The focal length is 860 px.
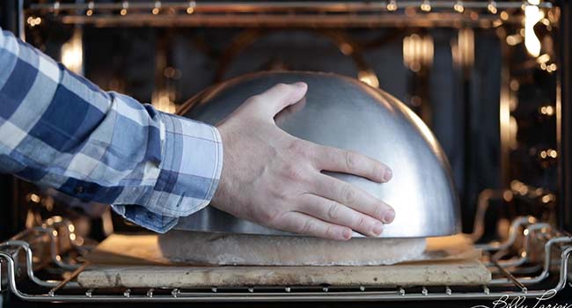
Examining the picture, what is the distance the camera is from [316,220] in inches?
33.1

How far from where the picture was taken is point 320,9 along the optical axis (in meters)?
1.18

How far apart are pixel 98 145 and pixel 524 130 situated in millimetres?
770

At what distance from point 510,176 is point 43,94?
34.3 inches

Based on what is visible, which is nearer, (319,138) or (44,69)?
(44,69)

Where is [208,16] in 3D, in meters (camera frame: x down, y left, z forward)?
(-0.21, 0.12, 1.28)

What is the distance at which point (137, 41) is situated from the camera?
1452 mm

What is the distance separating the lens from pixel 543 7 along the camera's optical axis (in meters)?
1.03

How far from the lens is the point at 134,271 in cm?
88

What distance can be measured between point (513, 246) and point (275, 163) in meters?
0.50

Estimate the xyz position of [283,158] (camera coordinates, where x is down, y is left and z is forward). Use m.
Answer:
(0.00, 0.00, 0.83)

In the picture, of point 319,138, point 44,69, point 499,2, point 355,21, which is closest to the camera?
point 44,69

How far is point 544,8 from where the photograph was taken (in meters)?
1.04

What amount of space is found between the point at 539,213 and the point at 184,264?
0.52m

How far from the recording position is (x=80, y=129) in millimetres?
752

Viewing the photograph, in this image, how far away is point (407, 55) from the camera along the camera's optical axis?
4.78 ft

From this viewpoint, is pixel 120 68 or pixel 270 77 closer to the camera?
pixel 270 77

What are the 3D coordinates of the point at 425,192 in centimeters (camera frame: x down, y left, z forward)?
(4, -15, 91)

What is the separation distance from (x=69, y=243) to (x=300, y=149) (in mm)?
467

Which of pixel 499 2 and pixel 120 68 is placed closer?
pixel 499 2

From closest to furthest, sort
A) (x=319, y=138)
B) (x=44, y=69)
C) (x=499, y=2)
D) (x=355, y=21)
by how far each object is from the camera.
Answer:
(x=44, y=69) < (x=319, y=138) < (x=499, y=2) < (x=355, y=21)

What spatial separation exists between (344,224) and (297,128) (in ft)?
0.37

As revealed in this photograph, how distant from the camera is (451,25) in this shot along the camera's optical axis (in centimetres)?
144
